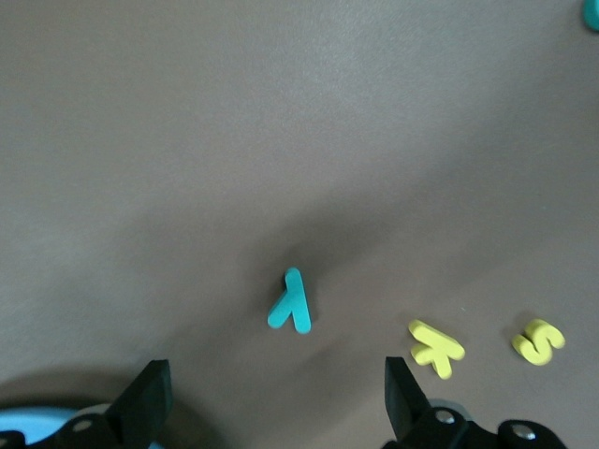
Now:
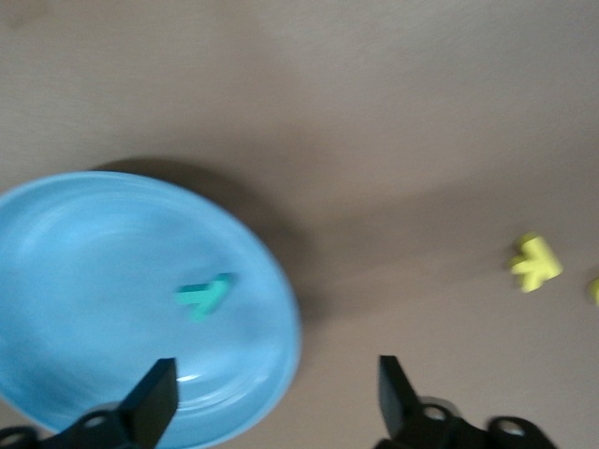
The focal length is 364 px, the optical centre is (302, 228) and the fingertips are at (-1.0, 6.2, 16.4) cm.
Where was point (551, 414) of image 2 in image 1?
out of view
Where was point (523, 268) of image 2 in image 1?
[427, 356]
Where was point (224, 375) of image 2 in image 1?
out of view
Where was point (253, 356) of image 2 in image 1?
out of view
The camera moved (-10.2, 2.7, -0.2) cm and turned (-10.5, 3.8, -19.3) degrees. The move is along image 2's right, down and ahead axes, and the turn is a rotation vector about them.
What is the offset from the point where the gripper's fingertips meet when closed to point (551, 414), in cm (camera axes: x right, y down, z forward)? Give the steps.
Match in image 1: out of view, so can't triangulate
Depth by eye ≈ 27.4 cm
Right of the camera ≈ 19.0 cm
Down from the camera ≈ 14.2 cm
From the fingertips = (right, down, depth) − fingertips = (19.0, 14.2, 27.4) − (-1.0, 6.2, 16.4) = (20.0, 8.0, 11.0) cm
Between the fingers? no
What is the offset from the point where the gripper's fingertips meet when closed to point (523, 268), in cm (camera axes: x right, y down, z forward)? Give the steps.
Match in image 1: (427, 356)
Lens distortion: small
Corrected for the turn = (427, 356) rotated by (10.5, -3.8, 19.3) degrees = (360, 312)
Parallax in x = 360 − 523 = -163 px
Pixels from centre = 360 − 302 = 58 px
Depth = (focal length × move right − pixels from centre × move ahead) / parallax = (364 × (-10.2) − 58 × (-0.2)) / (-163) = (-3712.8 − (-11.6)) / (-163) = -3701.2 / (-163) = 22.7 cm
Right of the camera ≈ 14.0 cm
Down from the camera ≈ 2.5 cm
From the fingertips = (right, down, depth) − fingertips = (14.0, 2.5, 22.7) − (-1.0, 6.2, 16.4) = (15.0, -3.7, 6.3) cm
Between the fingers? no
